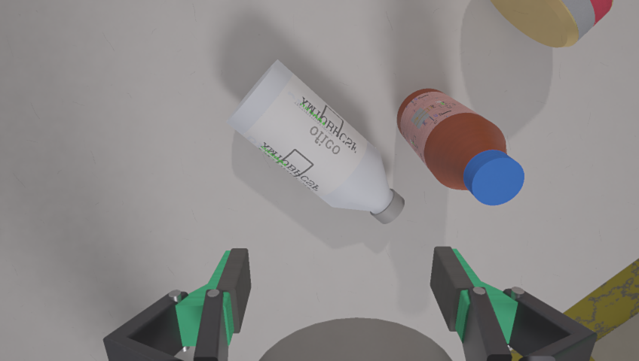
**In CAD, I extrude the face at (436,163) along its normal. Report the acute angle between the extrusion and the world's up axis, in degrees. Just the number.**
66

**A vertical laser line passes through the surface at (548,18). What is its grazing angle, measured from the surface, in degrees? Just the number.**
0

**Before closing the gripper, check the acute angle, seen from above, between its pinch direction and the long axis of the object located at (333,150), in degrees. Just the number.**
43

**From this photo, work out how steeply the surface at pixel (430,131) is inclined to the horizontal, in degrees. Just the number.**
90

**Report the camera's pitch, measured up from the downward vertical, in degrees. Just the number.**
24

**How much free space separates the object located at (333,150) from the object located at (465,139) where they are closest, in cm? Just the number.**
2.5

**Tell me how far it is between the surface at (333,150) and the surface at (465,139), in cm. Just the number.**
9.7

